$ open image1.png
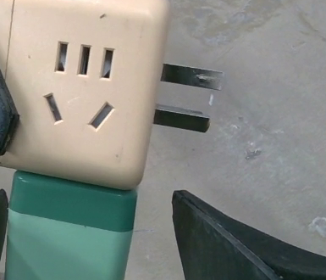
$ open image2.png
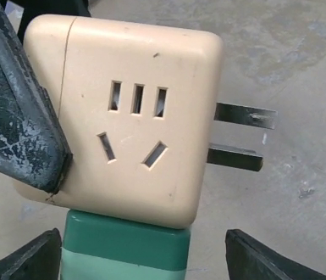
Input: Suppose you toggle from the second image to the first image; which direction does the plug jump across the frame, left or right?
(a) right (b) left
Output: b
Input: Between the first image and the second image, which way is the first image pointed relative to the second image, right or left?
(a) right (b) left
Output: a
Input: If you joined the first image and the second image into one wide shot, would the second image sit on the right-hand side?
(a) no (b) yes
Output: a
